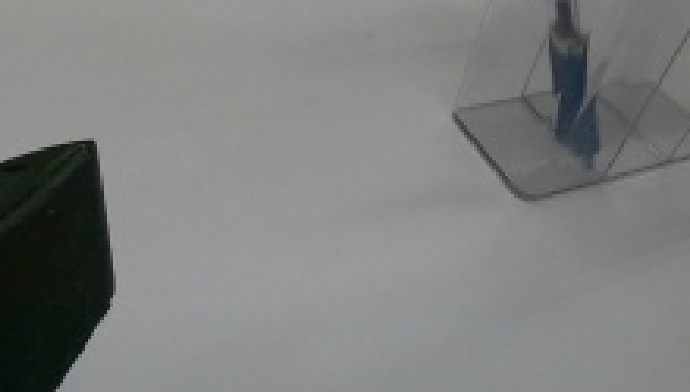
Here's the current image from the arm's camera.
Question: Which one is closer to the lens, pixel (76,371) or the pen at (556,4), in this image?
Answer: pixel (76,371)

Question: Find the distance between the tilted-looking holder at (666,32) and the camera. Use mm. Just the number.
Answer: 222

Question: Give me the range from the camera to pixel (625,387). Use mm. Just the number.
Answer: 215

